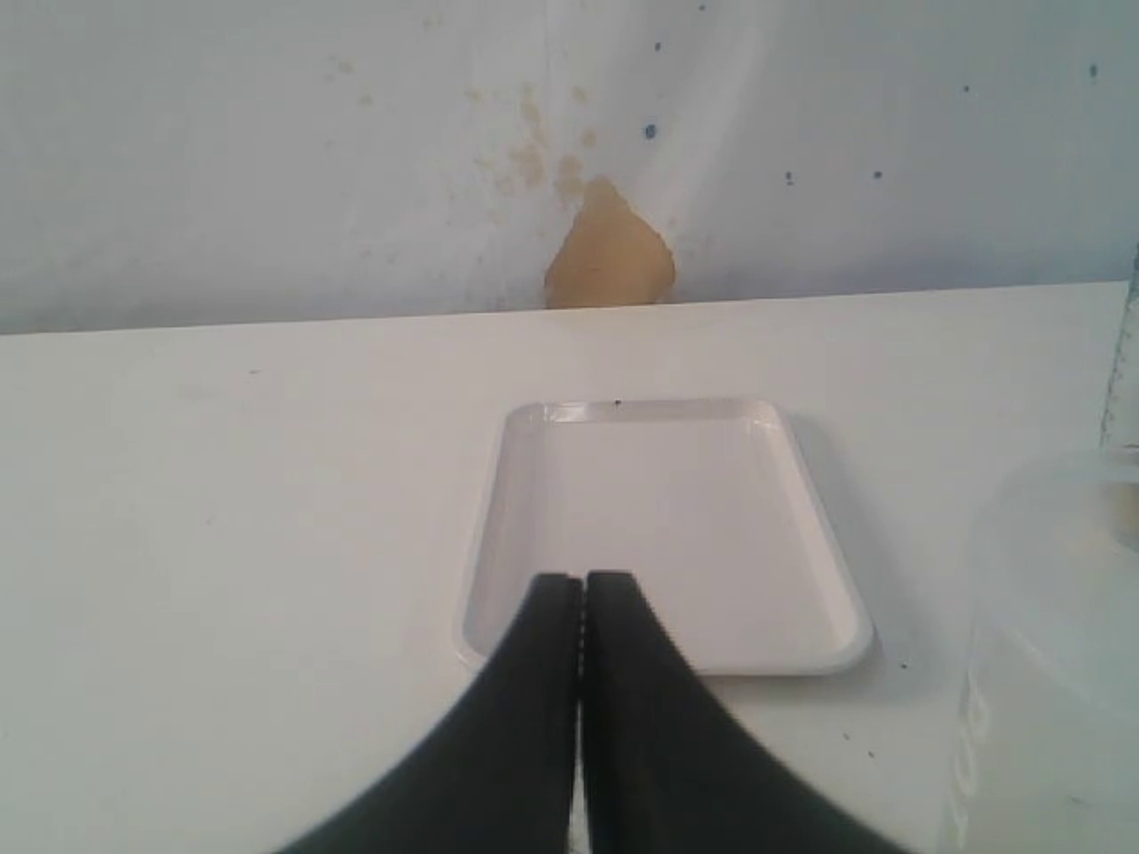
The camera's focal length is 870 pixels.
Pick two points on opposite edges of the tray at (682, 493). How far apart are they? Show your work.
Real span ~ 17.3 cm
Edge pixels: (476, 537), (833, 537)
Span in the image = 833 - 476 = 357 px
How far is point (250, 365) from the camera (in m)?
0.652
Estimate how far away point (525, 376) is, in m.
0.614
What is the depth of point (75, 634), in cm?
40.8
